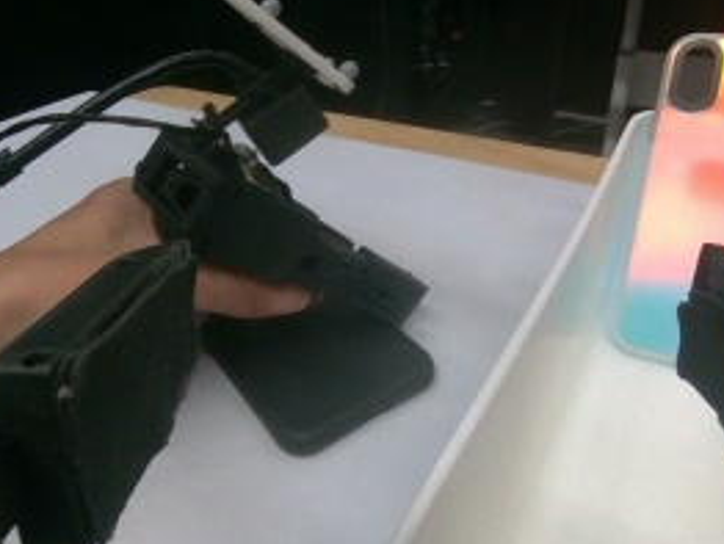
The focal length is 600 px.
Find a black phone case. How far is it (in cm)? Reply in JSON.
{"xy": [319, 365], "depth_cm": 26.5}
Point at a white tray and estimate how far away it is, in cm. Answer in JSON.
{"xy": [592, 481], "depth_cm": 21.9}
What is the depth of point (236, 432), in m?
0.249
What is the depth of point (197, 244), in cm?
22.3
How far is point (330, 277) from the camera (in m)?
0.254
